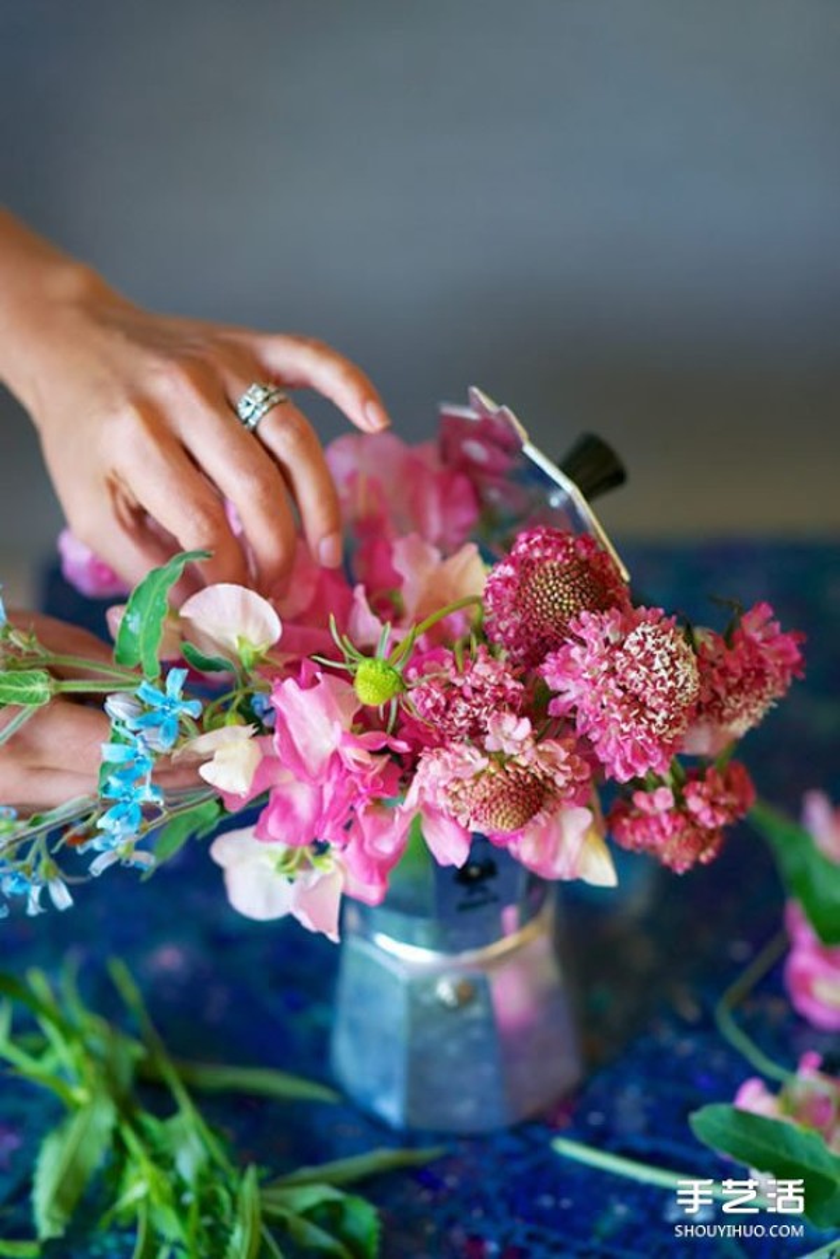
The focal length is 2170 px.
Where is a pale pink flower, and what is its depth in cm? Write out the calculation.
Position in the image: (625, 686)
Endpoints: (602, 612), (653, 770)
Apparent size = sqrt((653 - 602)^2 + (770 - 612)^2) = 166 px
Physical size ≈ 5.4 cm
Depth = focal length * physical size / apparent size = 2170 * 5.4 / 166 = 70.6 cm
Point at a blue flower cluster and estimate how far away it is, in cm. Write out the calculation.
Position in the image: (137, 755)
Endpoints: (97, 871), (171, 670)
Apparent size = sqrt((171 - 97)^2 + (871 - 670)^2) = 214 px
Physical size ≈ 7.0 cm
Depth = focal length * physical size / apparent size = 2170 * 7.0 / 214 = 71.0 cm
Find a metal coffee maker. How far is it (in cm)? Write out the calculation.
Position in the image: (489, 916)
Endpoints: (438, 1129), (511, 412)
Apparent size = sqrt((511 - 438)^2 + (1129 - 412)^2) = 721 px
Physical size ≈ 29.0 cm
Depth = focal length * physical size / apparent size = 2170 * 29.0 / 721 = 87.3 cm
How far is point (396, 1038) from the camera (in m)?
0.886
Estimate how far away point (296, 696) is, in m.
0.716
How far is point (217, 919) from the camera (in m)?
1.018
